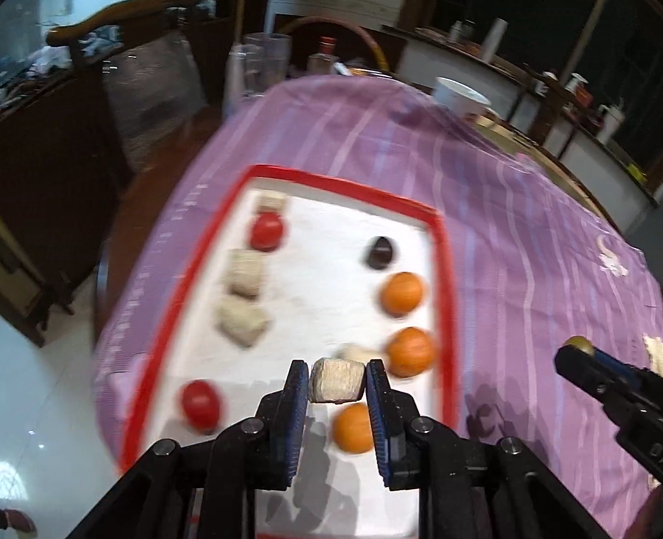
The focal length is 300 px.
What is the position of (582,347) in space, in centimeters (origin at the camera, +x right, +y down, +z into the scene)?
(15.1, 4.4, 12.5)

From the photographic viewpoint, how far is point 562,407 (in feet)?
0.680

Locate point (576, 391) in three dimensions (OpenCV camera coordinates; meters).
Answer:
(0.271, 0.128, 0.220)

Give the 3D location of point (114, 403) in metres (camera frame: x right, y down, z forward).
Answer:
(-0.177, 0.103, 0.171)

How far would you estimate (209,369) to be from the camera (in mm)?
186

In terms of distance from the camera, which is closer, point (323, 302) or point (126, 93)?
point (323, 302)

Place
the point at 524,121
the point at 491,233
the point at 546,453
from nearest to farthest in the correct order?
the point at 546,453, the point at 491,233, the point at 524,121

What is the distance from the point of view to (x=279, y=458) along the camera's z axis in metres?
0.066

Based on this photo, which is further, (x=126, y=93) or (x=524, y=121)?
(x=524, y=121)

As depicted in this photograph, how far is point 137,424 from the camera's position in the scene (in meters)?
0.138

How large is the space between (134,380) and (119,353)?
0.030 meters

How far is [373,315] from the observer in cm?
23.4

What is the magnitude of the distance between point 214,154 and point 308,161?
108mm

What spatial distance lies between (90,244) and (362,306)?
1.123m

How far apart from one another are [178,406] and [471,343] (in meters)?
0.242

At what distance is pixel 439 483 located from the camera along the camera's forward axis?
0.051m

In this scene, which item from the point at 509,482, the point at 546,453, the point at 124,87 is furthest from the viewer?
the point at 124,87

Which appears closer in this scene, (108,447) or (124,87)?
(108,447)

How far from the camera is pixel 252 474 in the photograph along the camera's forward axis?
0.061 metres

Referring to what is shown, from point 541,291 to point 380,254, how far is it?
0.218 metres

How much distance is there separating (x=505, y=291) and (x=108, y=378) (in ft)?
1.282

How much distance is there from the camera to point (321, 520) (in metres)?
0.138

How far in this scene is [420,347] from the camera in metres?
0.192
